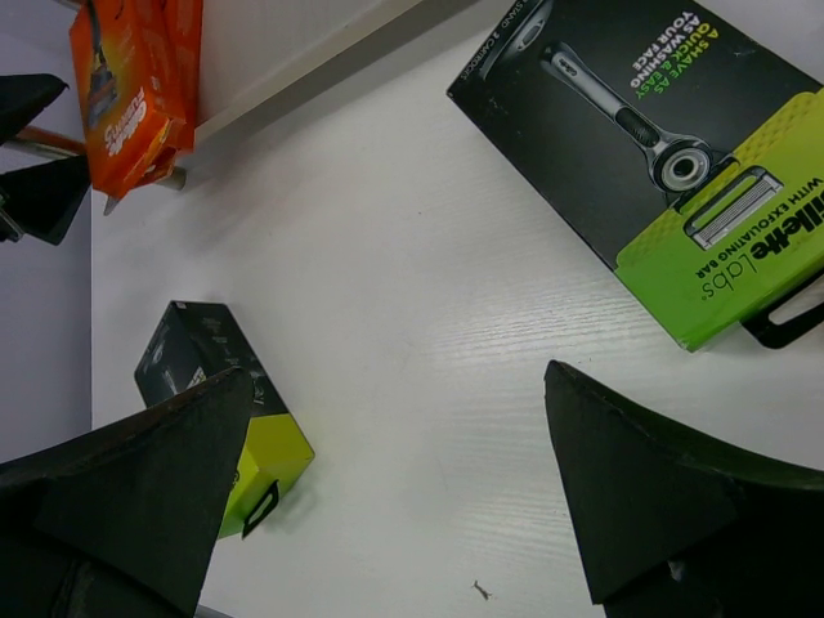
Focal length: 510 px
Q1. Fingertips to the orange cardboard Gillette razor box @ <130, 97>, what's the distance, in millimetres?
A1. 350mm

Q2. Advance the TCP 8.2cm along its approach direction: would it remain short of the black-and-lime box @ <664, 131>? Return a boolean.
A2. true

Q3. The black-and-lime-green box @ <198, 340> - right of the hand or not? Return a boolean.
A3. false

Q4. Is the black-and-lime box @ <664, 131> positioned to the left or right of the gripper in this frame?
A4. right

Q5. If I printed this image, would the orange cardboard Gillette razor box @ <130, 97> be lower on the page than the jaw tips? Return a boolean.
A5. false

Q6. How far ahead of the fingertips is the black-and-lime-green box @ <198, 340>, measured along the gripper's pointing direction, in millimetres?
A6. 172mm

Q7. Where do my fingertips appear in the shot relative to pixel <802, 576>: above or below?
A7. above

